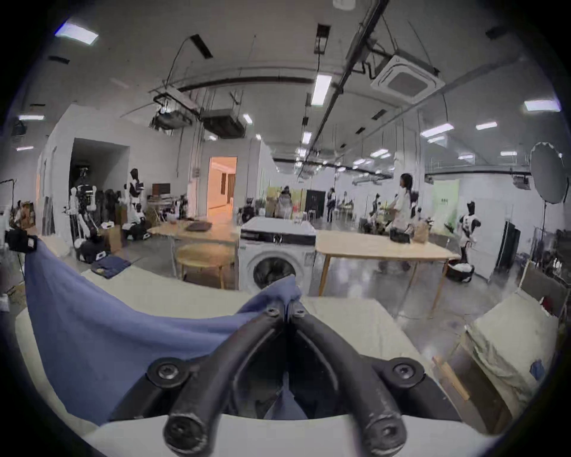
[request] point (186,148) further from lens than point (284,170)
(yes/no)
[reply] no
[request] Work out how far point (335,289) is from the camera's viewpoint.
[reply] 2.24 m
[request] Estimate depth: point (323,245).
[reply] 1.36 m
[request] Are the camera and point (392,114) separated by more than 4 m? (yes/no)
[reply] yes
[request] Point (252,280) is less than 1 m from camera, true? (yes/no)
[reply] no
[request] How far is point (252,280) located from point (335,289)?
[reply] 1.40 m
